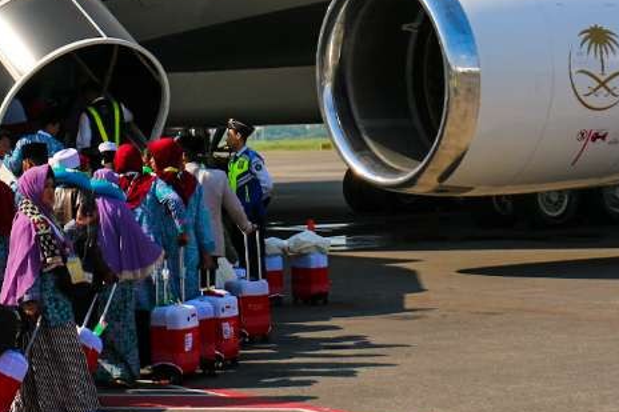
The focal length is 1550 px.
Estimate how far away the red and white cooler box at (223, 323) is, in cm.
767.2
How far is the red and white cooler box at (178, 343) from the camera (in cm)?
721.9
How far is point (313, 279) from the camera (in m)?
9.961
